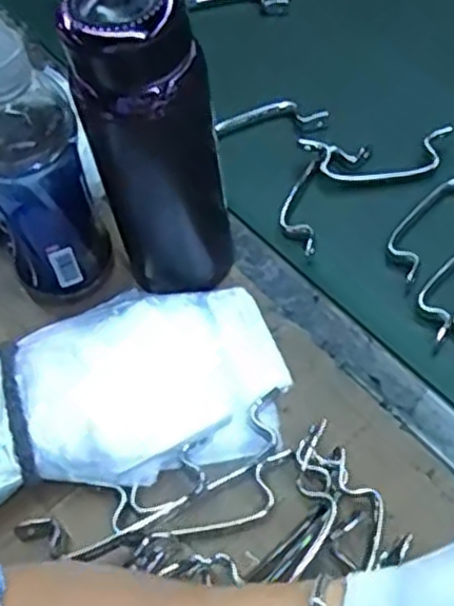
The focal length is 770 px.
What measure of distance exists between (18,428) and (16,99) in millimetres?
196

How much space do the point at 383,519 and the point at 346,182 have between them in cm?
27.3

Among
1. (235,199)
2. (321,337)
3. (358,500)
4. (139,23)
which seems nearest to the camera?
(139,23)

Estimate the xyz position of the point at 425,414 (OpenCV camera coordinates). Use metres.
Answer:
(0.132, 0.074, 0.510)

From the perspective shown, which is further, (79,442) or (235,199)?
(235,199)

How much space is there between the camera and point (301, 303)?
56.7 centimetres

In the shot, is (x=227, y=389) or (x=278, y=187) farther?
(x=278, y=187)

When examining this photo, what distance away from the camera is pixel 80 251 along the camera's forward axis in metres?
0.54

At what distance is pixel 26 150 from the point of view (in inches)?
17.29

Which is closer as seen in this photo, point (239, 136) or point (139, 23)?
point (139, 23)

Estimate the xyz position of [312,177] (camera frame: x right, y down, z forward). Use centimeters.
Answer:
(7.0, -10.3, 61.9)

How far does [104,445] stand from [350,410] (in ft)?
0.53

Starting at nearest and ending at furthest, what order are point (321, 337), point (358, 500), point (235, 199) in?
point (358, 500), point (321, 337), point (235, 199)

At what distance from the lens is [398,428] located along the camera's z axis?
51.0 centimetres

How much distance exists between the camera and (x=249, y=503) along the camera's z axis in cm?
49.6

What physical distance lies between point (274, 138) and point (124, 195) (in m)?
0.18

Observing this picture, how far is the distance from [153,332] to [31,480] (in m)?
0.12

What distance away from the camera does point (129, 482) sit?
48.9cm

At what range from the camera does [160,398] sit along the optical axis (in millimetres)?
511

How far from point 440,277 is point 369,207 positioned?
0.277ft

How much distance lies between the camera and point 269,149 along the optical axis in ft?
2.09

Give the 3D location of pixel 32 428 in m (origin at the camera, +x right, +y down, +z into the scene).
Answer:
(-0.118, 0.076, 0.493)

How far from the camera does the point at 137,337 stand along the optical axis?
1.666 feet
